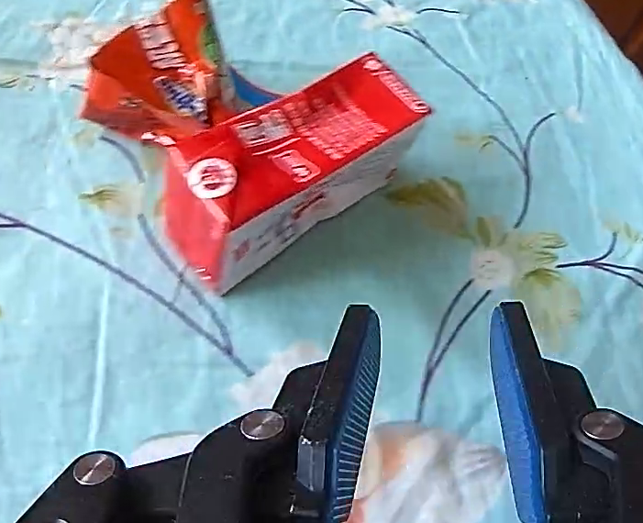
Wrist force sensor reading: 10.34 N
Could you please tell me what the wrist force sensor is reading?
The wrist force sensor is reading 10.34 N.
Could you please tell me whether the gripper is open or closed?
It is open.
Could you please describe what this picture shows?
A black gripper with blue finger pads is held over a light blue floral cloth, on which a red and white box and a crinkled orange packet are lying.
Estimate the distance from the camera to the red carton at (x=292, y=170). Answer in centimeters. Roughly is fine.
16 centimeters
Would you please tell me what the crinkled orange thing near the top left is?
It looks like a crumpled plastic packet or wrapper with printing on it.
